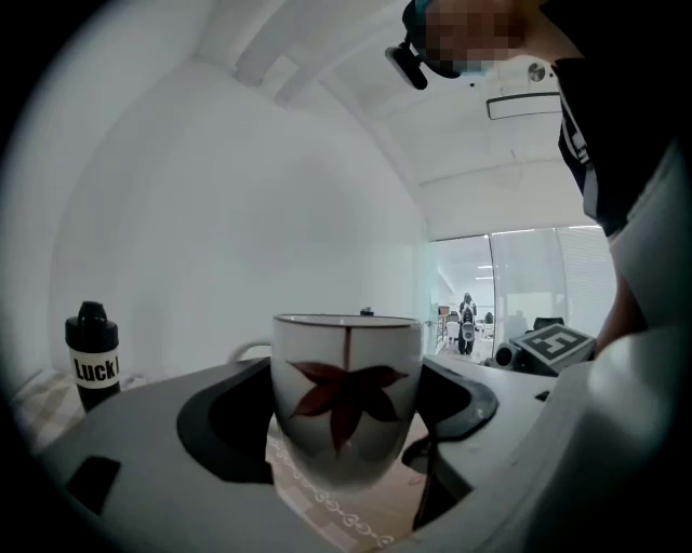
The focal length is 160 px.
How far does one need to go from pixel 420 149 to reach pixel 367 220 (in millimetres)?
1723

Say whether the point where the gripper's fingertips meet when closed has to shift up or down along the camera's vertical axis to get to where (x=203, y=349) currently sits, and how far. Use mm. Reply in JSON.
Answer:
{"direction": "down", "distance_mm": 149}

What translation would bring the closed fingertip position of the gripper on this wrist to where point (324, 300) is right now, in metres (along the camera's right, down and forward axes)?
(-0.094, 0.052, 0.570)

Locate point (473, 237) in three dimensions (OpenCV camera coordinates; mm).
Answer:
(1968, -603, 2102)

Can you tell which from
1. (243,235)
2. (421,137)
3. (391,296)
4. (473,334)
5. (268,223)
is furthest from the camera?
(473,334)

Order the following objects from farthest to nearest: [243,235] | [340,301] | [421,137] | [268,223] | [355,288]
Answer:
[421,137] → [355,288] → [340,301] → [268,223] → [243,235]

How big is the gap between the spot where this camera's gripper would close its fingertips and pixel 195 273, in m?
0.47

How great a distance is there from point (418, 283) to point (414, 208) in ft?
2.84

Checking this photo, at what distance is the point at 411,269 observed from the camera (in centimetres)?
144.8

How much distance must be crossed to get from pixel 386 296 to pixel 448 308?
290.6cm

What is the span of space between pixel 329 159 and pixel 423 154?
183.1cm

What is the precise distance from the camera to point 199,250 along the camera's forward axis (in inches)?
13.91

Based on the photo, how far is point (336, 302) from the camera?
729 mm

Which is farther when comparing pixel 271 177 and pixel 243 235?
pixel 271 177

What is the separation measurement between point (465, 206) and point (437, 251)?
2.713 ft

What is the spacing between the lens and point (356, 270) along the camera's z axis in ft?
2.77

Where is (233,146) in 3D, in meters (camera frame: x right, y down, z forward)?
(-0.381, -0.442, 0.399)

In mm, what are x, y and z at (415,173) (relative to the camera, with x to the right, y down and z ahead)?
(1049, -1537, 2084)

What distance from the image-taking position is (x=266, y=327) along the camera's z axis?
19.24 inches

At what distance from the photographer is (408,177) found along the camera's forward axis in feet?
5.60

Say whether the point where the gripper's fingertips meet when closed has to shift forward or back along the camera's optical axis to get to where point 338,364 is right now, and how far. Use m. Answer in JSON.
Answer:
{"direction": "back", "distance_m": 0.046}

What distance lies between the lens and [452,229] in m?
2.20

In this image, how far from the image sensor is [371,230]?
0.98 m

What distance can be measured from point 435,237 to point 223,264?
8.846ft

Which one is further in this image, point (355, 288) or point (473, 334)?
point (473, 334)

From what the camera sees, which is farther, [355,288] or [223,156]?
[355,288]

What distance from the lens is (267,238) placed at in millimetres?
507
